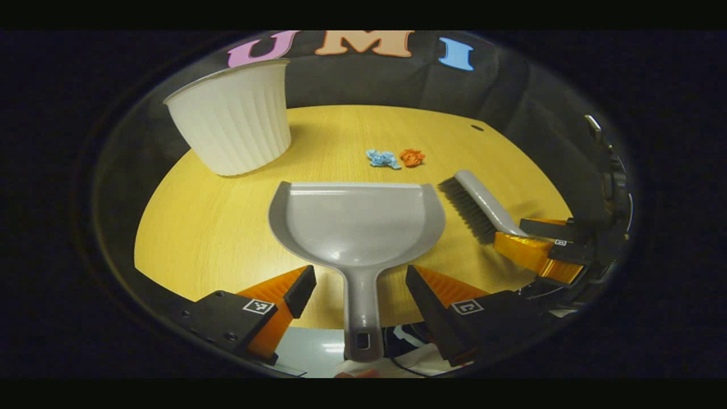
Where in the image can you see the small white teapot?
There isn't a small white teapot in this view.
Does the photo show an orange scrap? True or false?
true
